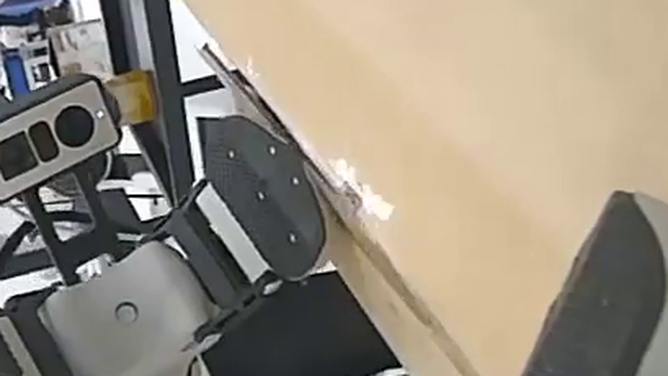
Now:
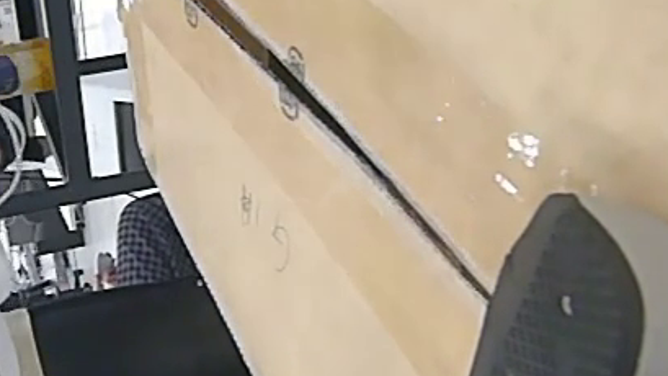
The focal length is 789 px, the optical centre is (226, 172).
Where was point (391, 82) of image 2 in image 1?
hidden
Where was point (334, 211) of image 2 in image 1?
hidden
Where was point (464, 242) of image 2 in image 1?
out of view
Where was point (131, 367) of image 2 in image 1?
out of view
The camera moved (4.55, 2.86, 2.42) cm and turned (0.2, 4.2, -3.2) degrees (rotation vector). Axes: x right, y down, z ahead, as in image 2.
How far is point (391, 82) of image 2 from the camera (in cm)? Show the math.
Match in image 1: hidden, so can't triangulate
Estimated depth ≈ 14.8 cm
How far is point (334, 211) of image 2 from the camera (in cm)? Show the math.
Match in image 1: hidden, so can't triangulate
Estimated depth ≈ 18.4 cm
